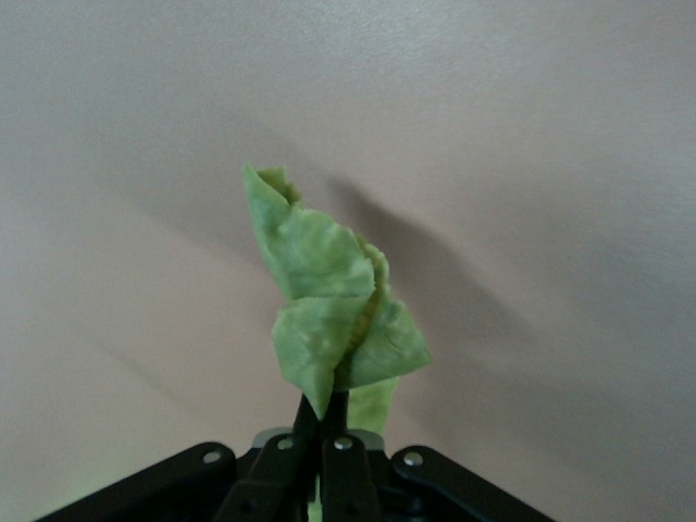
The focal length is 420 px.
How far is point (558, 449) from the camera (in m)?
0.222
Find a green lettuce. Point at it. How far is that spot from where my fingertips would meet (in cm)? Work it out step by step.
Where the fingertips would meet: pixel (324, 425), depth ≈ 16.4 cm
Green lettuce: pixel (344, 336), depth ≈ 14.7 cm
Forward = object depth - fingertip depth = 14.7 - 16.4 = -1.7 cm
Right of the fingertips ≈ 0.8 cm
Down from the fingertips ≈ -3.8 cm
Straight-line distance = sqrt(forward^2 + right^2 + down^2) = sqrt((-1.7)^2 + 0.8^2 + (-3.8)^2) = 4.2 cm
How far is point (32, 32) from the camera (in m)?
0.239
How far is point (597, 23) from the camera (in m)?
0.157
